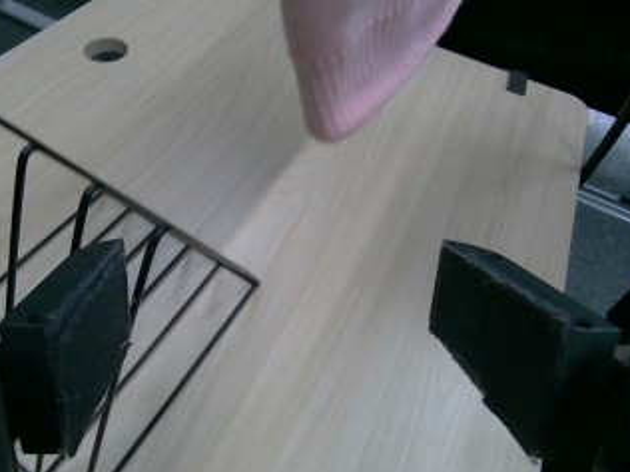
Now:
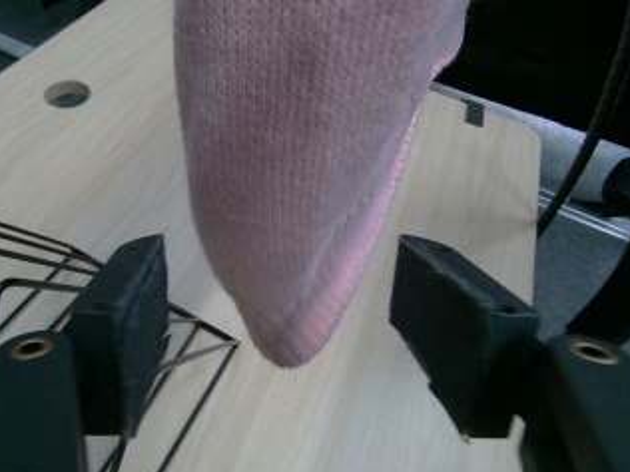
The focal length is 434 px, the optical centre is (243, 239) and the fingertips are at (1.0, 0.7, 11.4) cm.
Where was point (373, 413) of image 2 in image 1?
[392, 358]
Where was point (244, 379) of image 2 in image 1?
[262, 317]
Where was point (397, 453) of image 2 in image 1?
[414, 399]
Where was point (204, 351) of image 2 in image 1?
[223, 289]
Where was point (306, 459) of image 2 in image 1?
[320, 395]
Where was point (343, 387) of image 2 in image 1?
[363, 331]
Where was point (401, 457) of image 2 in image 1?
[418, 403]
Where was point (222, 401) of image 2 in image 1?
[238, 336]
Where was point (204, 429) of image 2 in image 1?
[218, 361]
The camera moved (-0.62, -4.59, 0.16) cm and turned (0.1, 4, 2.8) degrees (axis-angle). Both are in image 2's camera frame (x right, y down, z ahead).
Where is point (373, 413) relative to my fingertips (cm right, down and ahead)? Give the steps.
Match in image 1: (392, 358)
Lens distortion: small
Corrected for the turn = (392, 358) rotated by (-0.1, -4, -2.8) degrees = (364, 350)
Shift in y = 350 - 413 = -63 px
Pixels from centre = 350 - 239 = 111 px
Depth = (focal length * move down - pixels from centre * move ahead) / shift = (434 * (-4.59) - 111 * 0.16) / (-63) = (-1992.06 - 17.76) / (-63) = -2009.82 / (-63) = 31.9 cm
Right of the camera = (x - centre x) * depth / focal length = (373 - 243) * 31.9 / 434 = 9.6 cm
Down from the camera = (y - centre y) * depth / focal length = (413 - 239) * 31.9 / 434 = 12.8 cm
Offset = (right, down, depth) - fingertips = (9.6, 12.8, 31.9) - (1.0, 0.7, 11.4) = (8.6, 12.1, 20.5) cm
Would closing now pinch that exact spot? no
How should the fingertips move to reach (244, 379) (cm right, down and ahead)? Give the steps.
Match in image 1: (262, 317)
Lens distortion: small
Corrected for the turn = (262, 317) rotated by (-0.1, -4, -2.8) degrees = (236, 317)
Shift in y = 317 - 379 = -62 px
Pixels from centre = 317 - 239 = 78 px
Depth = (focal length * move down - pixels from centre * move ahead) / shift = (434 * (-4.59) - 78 * 0.16) / (-62) = (-1992.06 - 12.48) / (-62) = -2004.54 / (-62) = 32.3 cm
Right of the camera = (x - centre x) * depth / focal length = (244 - 243) * 32.3 / 434 = 0.1 cm
Down from the camera = (y - centre y) * depth / focal length = (379 - 239) * 32.3 / 434 = 10.4 cm
Offset = (right, down, depth) - fingertips = (0.1, 10.4, 32.3) - (1.0, 0.7, 11.4) = (-0.9, 9.7, 20.9) cm
Would closing now pinch that exact spot? no
